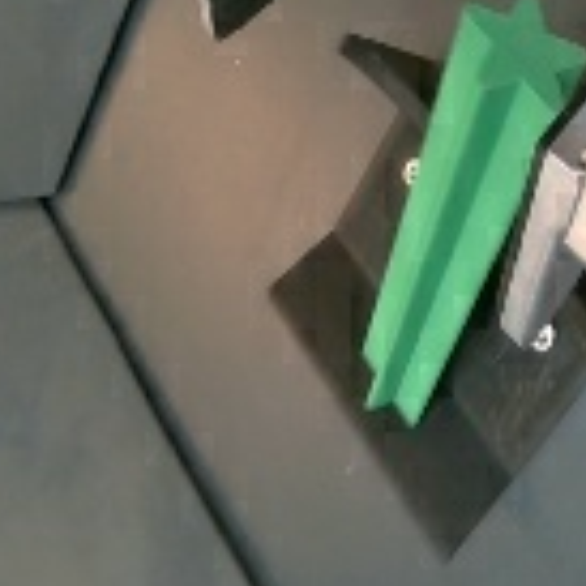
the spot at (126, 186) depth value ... 41.7 centimetres
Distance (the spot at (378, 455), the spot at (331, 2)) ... 16.3 centimetres
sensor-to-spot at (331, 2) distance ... 32.0 centimetres
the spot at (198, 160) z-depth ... 38.0 centimetres
